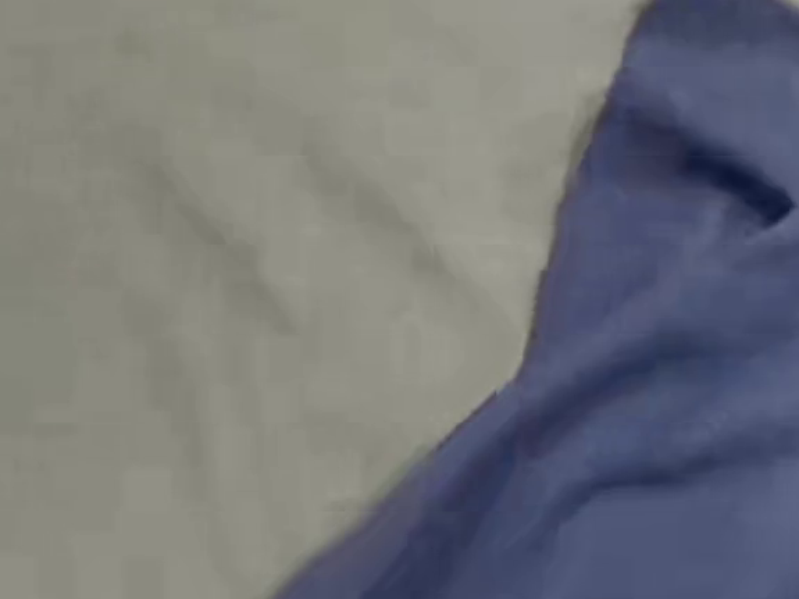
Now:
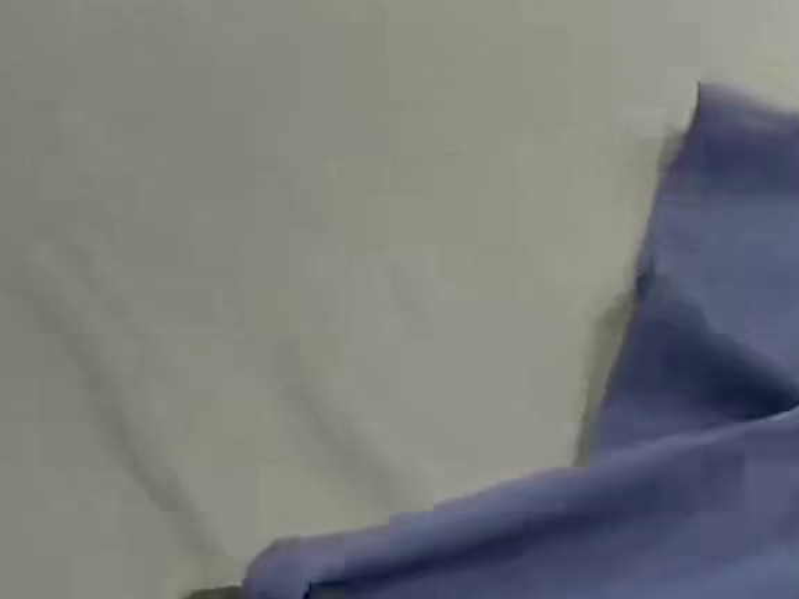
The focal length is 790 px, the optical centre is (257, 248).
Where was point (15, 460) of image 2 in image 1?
[83, 203]
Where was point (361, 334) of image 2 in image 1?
[383, 119]
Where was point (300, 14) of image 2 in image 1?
out of view
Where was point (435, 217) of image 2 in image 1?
[444, 46]
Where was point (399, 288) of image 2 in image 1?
[414, 90]
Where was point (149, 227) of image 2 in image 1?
[194, 48]
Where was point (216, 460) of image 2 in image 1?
[260, 200]
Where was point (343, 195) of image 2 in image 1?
[363, 29]
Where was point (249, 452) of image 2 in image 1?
[289, 194]
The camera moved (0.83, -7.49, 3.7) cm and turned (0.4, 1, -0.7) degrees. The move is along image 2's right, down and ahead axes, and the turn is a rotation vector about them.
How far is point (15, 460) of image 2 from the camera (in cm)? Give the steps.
Same point in image 1: (83, 203)
Lens distortion: too large to triangulate
Depth by eye ≈ 21.6 cm
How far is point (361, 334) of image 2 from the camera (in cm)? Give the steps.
Same point in image 1: (383, 119)
Lens distortion: small
Corrected for the turn = (383, 119) rotated by (-0.4, -1, 0.7) degrees = (370, 126)
Shift in y = 126 - 334 = -208 px
Pixels from centre = 126 - 248 = -122 px
Depth = (focal length × move down - pixels from centre × move ahead) / shift = (790 × (-7.49) - (-122) × 3.7) / (-208) = (-5917.1 - (-451.4)) / (-208) = -5465.7 / (-208) = 26.3 cm
